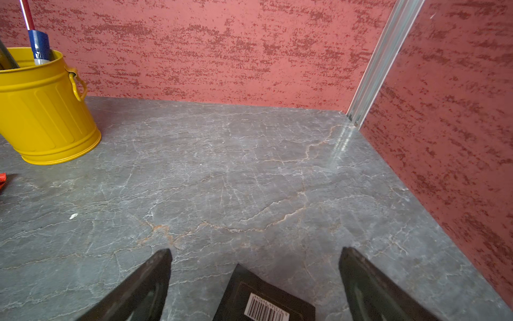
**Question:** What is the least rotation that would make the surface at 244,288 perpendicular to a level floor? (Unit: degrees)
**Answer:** 88

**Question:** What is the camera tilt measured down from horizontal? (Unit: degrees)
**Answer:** 41

